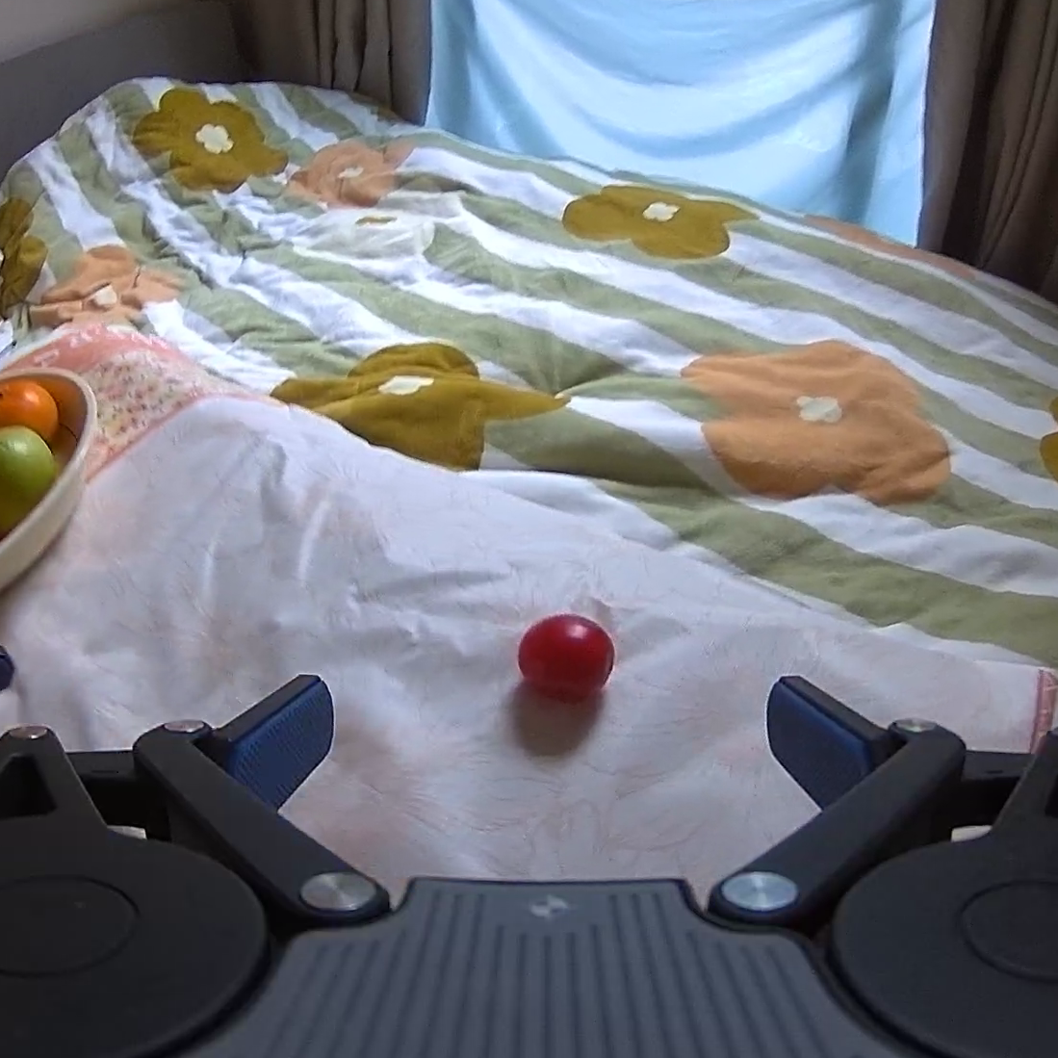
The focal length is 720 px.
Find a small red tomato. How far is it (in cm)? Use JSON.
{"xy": [566, 656], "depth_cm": 24.0}
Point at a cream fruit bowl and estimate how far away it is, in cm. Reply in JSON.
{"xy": [56, 491], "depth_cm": 27.8}
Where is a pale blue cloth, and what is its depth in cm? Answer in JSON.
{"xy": [683, 48], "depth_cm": 120.0}
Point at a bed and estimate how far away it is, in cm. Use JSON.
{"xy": [731, 424], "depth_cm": 65.4}
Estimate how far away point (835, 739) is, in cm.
10.9
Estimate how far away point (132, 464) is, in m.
0.34
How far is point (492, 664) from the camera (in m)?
0.26
